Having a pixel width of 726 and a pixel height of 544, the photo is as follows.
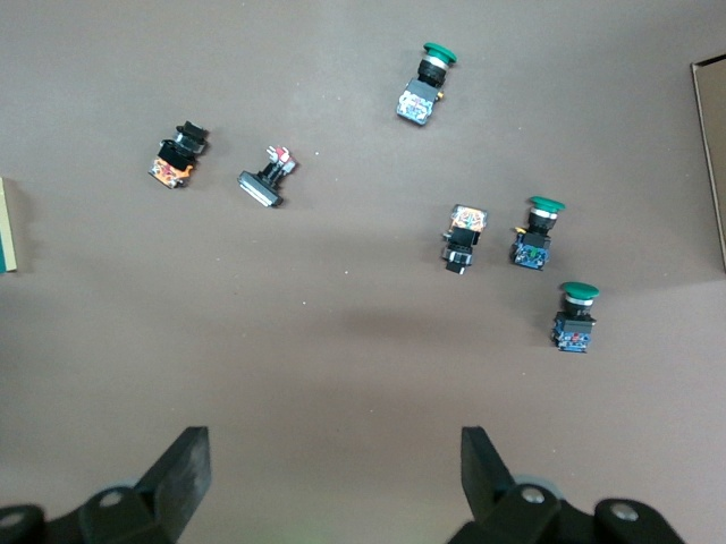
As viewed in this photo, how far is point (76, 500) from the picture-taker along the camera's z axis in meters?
0.651

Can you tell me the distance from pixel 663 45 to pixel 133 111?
1.929 feet

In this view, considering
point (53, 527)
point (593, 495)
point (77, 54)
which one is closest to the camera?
point (53, 527)

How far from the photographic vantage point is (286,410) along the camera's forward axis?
58.7 centimetres

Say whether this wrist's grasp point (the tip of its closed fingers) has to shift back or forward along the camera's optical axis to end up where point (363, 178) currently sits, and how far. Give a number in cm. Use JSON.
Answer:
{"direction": "forward", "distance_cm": 34.5}

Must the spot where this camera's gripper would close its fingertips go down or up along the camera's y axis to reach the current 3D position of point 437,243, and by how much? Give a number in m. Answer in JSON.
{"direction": "up", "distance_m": 0.096}

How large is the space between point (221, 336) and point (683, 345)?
56.9 centimetres

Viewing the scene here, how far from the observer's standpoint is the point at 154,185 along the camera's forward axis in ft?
1.748

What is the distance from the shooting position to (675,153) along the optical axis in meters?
0.472

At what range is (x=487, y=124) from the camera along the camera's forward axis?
0.483m

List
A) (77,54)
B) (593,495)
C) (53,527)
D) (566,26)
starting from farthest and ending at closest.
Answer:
(593,495) → (77,54) → (566,26) → (53,527)

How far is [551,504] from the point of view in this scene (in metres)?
0.101

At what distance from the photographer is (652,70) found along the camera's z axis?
1.498ft

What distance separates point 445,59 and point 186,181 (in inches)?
12.90

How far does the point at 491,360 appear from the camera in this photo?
0.546m

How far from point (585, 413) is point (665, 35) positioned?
17.13 inches

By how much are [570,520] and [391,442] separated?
51.1cm

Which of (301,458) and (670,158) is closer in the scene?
(670,158)

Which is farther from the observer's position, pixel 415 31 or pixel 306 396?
pixel 306 396

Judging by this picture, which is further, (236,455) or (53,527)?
(236,455)

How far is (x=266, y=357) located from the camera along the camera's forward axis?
1.876ft

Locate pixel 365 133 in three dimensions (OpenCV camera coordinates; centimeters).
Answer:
(0.0, -16.0, 49.7)

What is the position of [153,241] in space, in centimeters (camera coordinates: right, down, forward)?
(-26.7, -4.0, 54.9)

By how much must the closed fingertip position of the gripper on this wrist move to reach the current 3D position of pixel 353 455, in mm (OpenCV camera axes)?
(-6, 186, 430)

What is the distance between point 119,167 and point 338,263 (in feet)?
0.958

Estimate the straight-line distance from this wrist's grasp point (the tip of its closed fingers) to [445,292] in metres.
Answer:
0.384

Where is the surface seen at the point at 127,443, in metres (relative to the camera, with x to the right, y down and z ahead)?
(-0.340, 0.243, 0.622)
